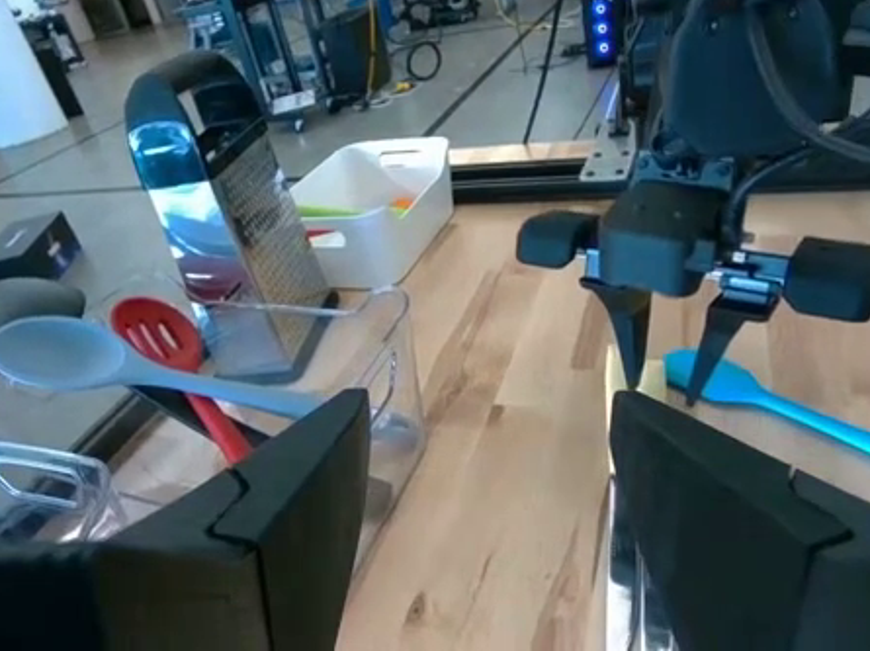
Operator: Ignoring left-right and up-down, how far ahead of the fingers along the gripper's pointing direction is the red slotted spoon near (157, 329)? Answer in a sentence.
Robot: The red slotted spoon near (157, 329) lies ahead of the gripper tips, along the gripper axis, by 34cm.
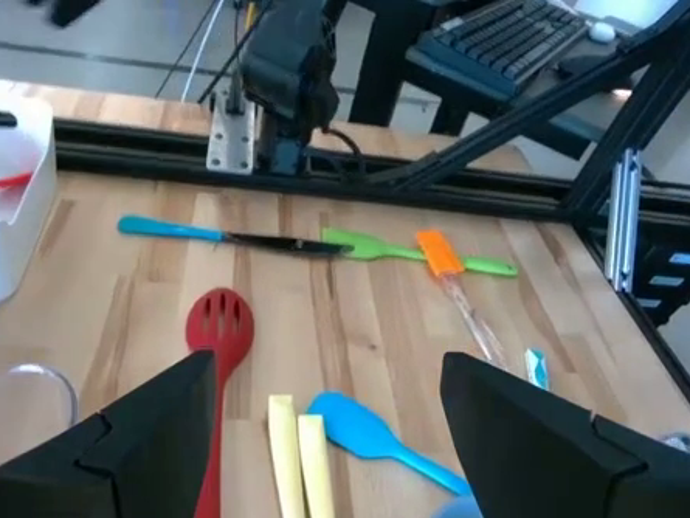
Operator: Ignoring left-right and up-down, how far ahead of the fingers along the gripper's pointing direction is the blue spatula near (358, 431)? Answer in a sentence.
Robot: The blue spatula near (358, 431) lies ahead of the gripper tips, along the gripper axis, by 21cm.
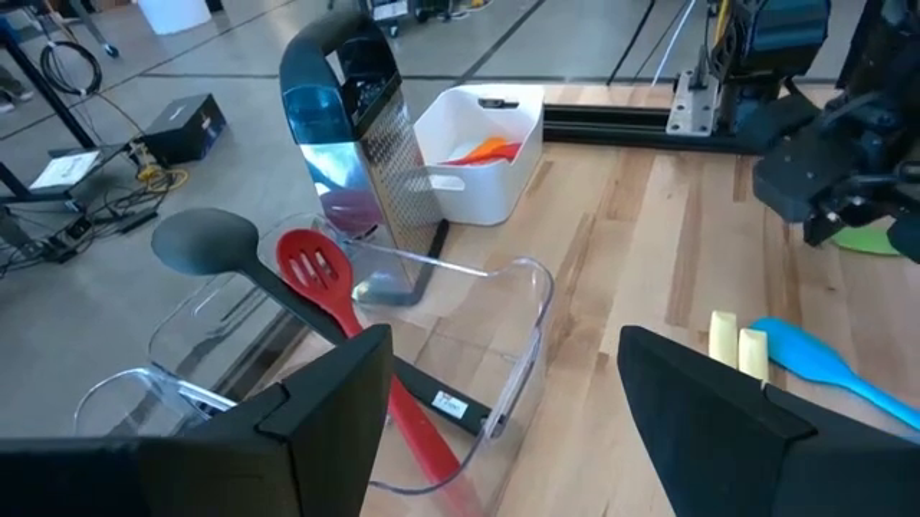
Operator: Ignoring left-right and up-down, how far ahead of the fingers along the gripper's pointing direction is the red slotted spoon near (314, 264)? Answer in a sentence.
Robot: The red slotted spoon near (314, 264) lies ahead of the gripper tips, along the gripper axis, by 27cm.
